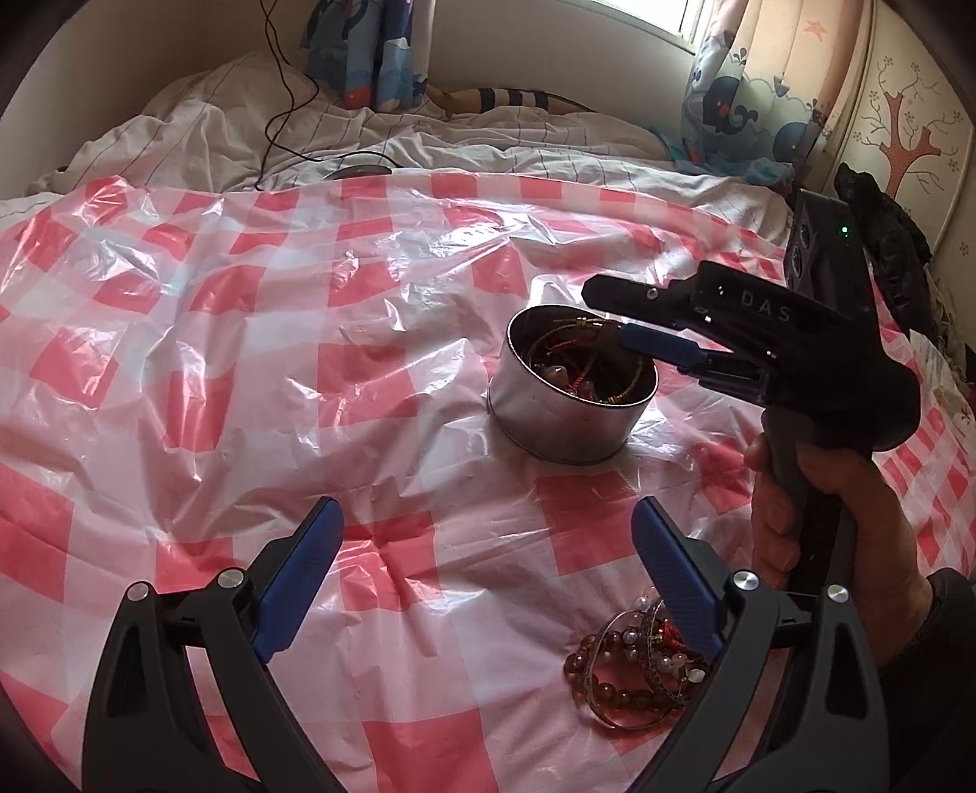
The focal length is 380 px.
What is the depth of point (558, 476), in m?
0.201
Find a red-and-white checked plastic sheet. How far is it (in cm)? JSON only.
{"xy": [244, 379], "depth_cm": 18.9}
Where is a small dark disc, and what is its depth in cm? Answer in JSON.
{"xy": [360, 171], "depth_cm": 44.0}
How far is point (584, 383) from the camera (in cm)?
25.0
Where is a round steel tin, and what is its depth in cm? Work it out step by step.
Pixel: (568, 421)
Opposite edges: (498, 364), (644, 409)
Size in pixels = sqrt((644 - 498)**2 + (409 - 364)**2) = 153 px
Real size ~ 8.6 cm
Distance = focal length * real size / size in pixels = 380 * 8.6 / 153 = 21.4 cm
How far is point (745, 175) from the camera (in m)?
0.713
